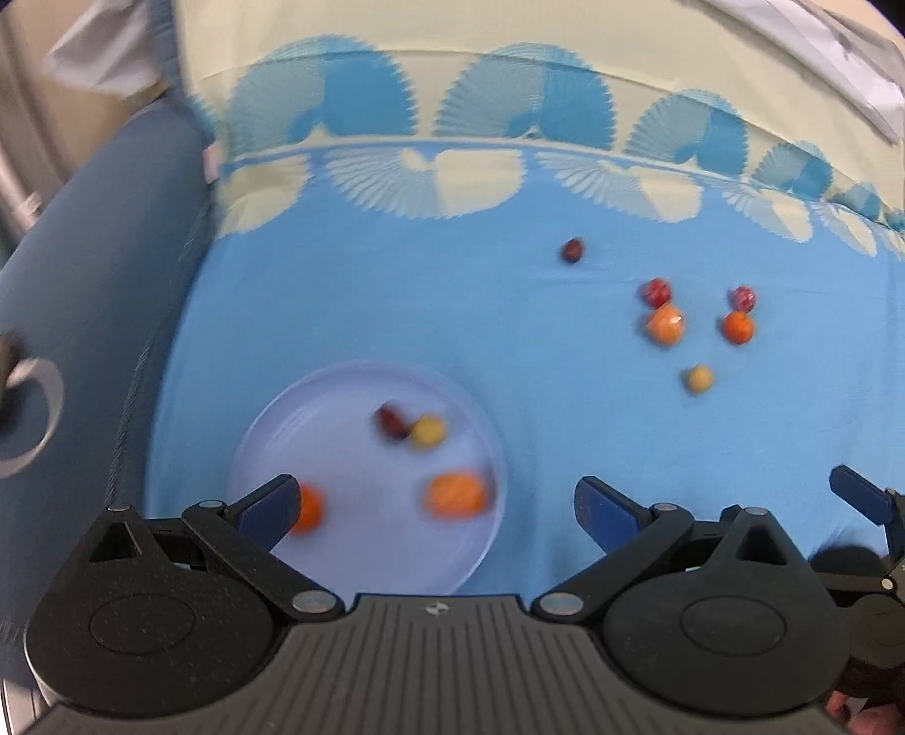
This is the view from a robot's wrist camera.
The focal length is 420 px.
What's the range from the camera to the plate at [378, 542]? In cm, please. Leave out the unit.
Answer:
27.8
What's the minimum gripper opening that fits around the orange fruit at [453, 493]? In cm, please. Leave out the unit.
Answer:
4.3
